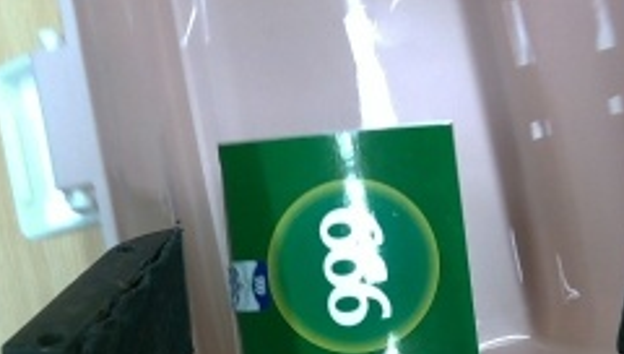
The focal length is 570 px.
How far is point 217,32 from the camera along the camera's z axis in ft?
0.867

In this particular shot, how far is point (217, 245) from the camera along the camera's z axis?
24.4 cm

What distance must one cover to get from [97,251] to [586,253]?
21.1 centimetres

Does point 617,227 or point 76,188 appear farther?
point 617,227

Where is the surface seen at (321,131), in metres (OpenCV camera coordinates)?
(0.005, -0.020, 0.258)

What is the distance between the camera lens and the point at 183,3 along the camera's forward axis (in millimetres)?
267

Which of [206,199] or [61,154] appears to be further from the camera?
[206,199]

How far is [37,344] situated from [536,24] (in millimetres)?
234

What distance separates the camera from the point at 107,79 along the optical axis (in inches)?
5.47

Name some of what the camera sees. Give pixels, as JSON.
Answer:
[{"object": "packet", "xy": [352, 266]}]

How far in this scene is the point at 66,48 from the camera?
132 millimetres

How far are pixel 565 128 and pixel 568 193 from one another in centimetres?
2.7

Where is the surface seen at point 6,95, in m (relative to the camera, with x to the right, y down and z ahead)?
(-0.079, -0.021, 0.156)

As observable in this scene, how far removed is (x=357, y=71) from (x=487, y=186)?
0.079m

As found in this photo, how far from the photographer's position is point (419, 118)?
0.259m

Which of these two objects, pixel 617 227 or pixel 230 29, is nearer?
pixel 617 227

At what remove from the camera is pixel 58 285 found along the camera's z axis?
0.836 ft

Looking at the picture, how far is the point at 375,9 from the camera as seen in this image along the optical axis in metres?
0.265
